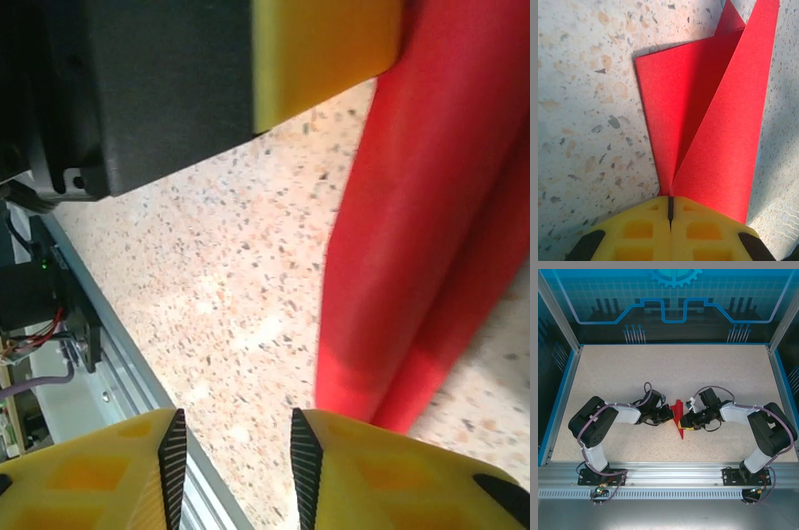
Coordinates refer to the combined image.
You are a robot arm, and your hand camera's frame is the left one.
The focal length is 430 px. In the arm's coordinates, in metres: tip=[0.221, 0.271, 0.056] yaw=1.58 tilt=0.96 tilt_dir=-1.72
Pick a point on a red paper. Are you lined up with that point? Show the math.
Red paper: pixel (441, 199)
Going straight down, the gripper lands at: (339, 380)
Gap right in the picture ≈ 0.017 m
Gap up in the picture ≈ 0.049 m
Picture right, in the arm's axes = (cos(yaw), sin(yaw)) = (cos(1.58), sin(1.58)) = (-0.009, 1.000)
Picture up, in the arm's axes = (-sin(yaw), cos(yaw)) = (-1.000, -0.009)
Move = gap right * picture right + gap up * picture up = 0.017 * (-0.009, 1.000) + 0.049 * (-1.000, -0.009) = (-0.049, 0.017) m
Target = tip + move = (0.221, 0.271) + (-0.049, 0.017) = (0.172, 0.288) m
Distance to move = sqrt((-0.049)^2 + 0.017^2) = 0.052 m
Lined up (within 0.02 m)? 0.052 >= 0.02, so no
